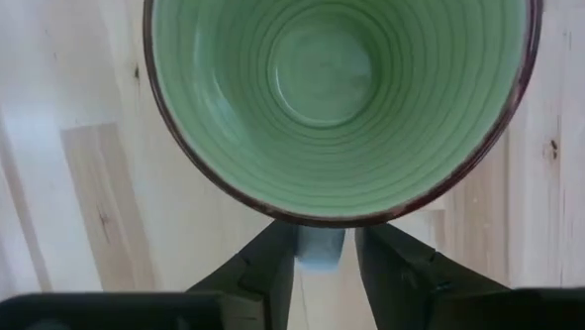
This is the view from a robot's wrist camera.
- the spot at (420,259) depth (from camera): 3 in
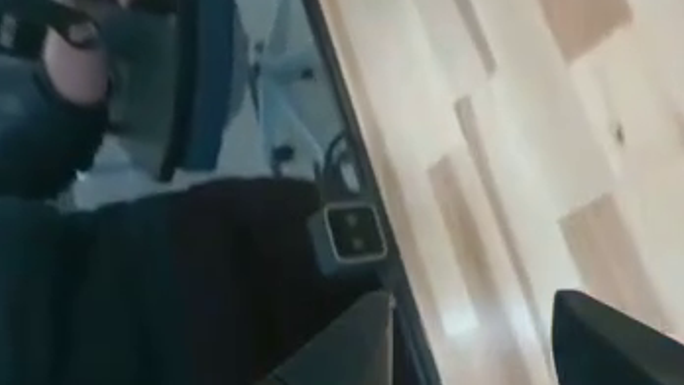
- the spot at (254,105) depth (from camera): 85 in
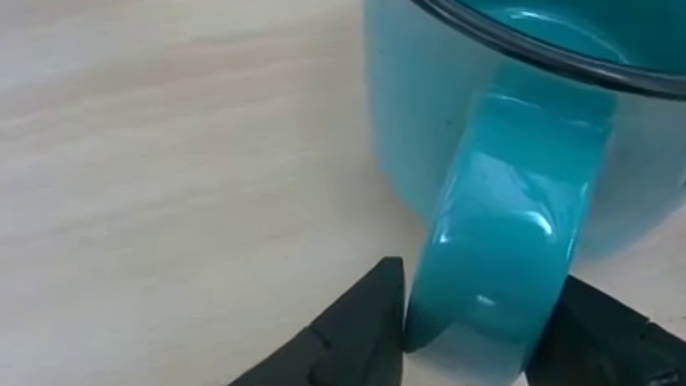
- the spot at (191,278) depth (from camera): 7 in
